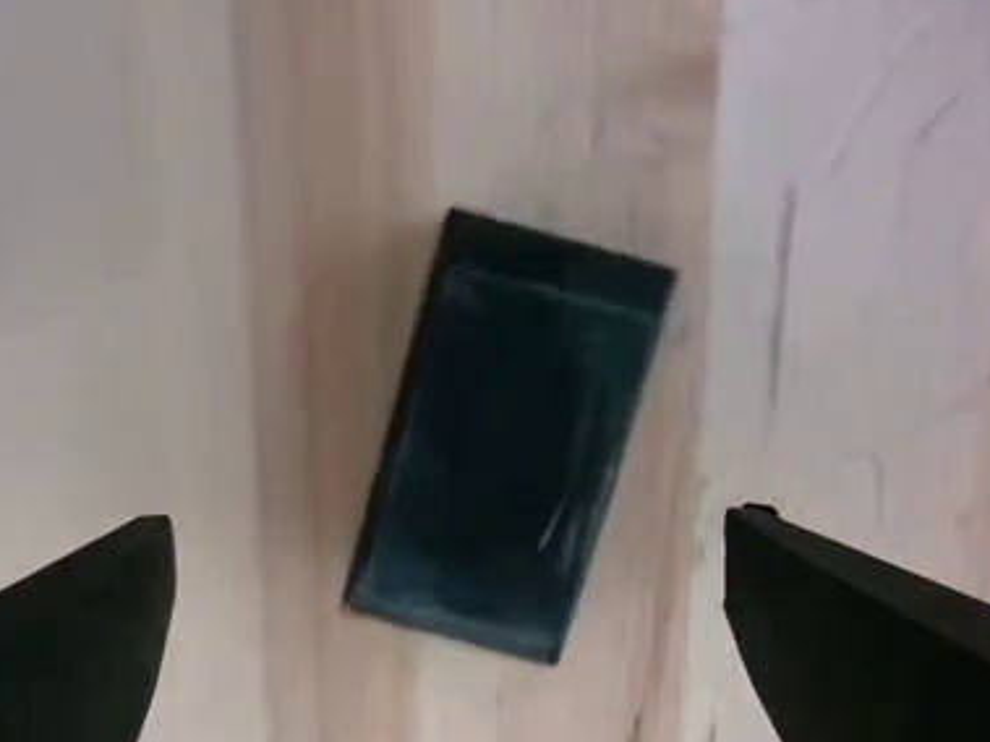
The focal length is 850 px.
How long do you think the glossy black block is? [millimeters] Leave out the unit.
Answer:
60
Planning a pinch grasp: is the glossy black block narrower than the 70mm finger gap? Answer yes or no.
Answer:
yes
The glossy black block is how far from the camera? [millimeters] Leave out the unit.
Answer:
122
